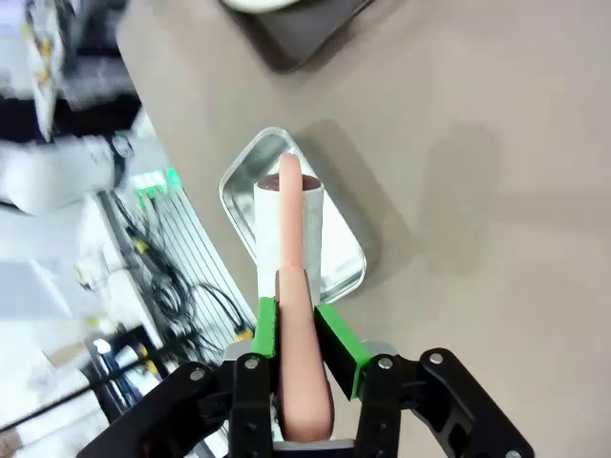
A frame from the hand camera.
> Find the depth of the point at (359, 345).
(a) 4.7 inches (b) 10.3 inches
(a) 4.7 inches
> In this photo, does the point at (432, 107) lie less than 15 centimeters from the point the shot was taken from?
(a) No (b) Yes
(a) No
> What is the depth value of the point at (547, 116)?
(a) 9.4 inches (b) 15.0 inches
(a) 9.4 inches
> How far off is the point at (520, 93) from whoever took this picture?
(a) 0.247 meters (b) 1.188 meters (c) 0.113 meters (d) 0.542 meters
(a) 0.247 meters
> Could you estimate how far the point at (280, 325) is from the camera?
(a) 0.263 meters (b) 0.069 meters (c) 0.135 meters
(c) 0.135 meters
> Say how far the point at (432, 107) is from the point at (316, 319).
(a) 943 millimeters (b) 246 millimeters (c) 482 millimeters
(b) 246 millimeters
